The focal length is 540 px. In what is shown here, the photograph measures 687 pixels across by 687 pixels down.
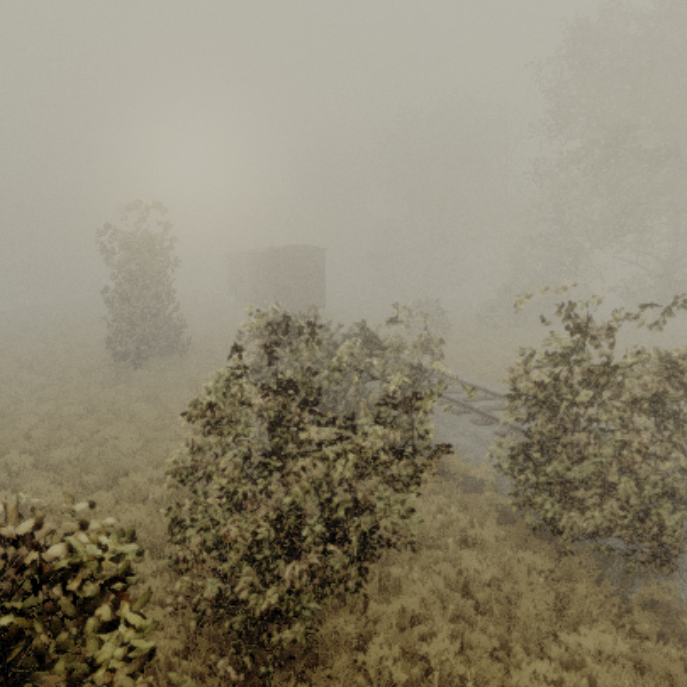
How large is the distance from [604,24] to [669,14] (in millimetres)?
3376

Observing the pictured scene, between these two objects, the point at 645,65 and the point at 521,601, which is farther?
the point at 645,65

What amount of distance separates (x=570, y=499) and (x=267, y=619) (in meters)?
5.27

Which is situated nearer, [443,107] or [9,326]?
[9,326]

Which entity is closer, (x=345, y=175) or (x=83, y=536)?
(x=83, y=536)

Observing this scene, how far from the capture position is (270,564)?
6042 millimetres

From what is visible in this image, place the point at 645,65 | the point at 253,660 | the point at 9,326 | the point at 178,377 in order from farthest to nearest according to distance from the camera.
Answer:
the point at 9,326 > the point at 645,65 > the point at 178,377 > the point at 253,660

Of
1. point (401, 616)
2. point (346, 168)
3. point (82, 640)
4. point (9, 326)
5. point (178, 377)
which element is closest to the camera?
point (82, 640)

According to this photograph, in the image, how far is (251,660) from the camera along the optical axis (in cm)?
568

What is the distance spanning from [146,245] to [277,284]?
31.8ft

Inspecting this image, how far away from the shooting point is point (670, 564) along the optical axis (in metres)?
8.12

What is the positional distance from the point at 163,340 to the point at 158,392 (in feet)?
24.0

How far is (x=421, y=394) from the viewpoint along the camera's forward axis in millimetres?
6286

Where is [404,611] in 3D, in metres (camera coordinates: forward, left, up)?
(7.85, -0.83, -3.89)

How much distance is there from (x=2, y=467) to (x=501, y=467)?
36.7 ft

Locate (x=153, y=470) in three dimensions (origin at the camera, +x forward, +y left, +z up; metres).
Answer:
(11.73, 4.36, -2.91)

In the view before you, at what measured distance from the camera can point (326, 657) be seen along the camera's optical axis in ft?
22.2

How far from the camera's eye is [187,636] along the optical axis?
22.9ft

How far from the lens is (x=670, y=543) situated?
312 inches

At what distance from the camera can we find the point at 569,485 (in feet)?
28.7

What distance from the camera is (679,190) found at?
94.7 ft
